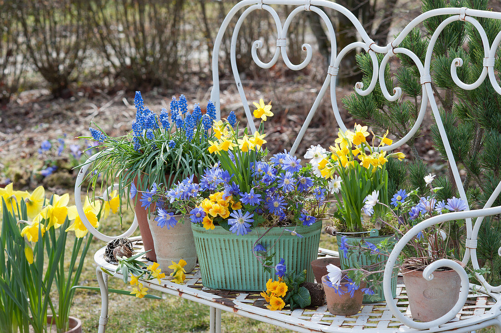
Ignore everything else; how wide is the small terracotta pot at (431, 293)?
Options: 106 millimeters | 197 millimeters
106 millimeters
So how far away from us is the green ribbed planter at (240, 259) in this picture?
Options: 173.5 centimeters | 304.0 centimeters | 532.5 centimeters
173.5 centimeters
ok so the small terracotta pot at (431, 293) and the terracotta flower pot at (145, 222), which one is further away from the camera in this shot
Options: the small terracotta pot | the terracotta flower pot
the terracotta flower pot
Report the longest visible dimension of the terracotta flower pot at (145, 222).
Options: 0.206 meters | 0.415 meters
0.206 meters
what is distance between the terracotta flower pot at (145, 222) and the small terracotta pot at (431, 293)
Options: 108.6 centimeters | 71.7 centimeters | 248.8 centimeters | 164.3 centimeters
71.7 centimeters
